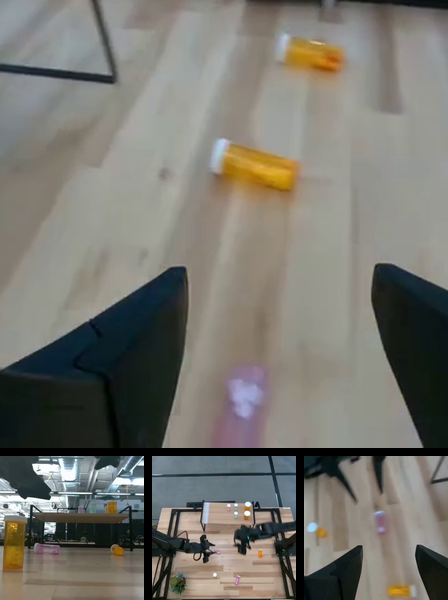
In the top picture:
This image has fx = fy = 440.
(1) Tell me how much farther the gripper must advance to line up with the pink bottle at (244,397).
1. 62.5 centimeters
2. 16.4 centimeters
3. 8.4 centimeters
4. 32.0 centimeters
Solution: 3
